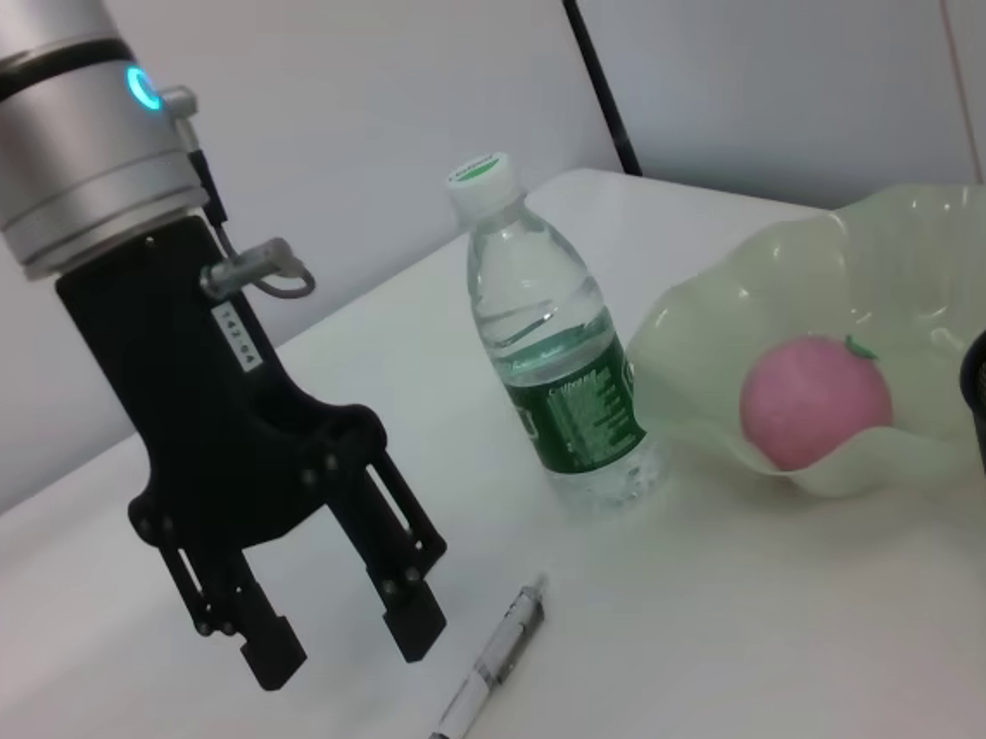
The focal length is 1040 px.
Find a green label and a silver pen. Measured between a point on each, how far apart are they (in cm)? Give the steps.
Green label: at (582, 420), depth: about 48.1 cm
Silver pen: at (472, 694), depth: about 44.1 cm
Offset in the image plane: about 12.6 cm
Depth offset = 48.1 - 44.1 = 4.0 cm
Total distance = sqrt(offset in the image plane^2 + depth offset^2) = sqrt(12.6^2 + 4.0^2) = 13.2 cm
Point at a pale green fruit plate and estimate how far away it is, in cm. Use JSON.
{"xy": [891, 292], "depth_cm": 53.9}
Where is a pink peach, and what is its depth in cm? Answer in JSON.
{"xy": [814, 396], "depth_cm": 43.4}
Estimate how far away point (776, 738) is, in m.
0.370
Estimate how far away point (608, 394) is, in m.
0.480
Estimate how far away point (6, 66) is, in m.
0.308
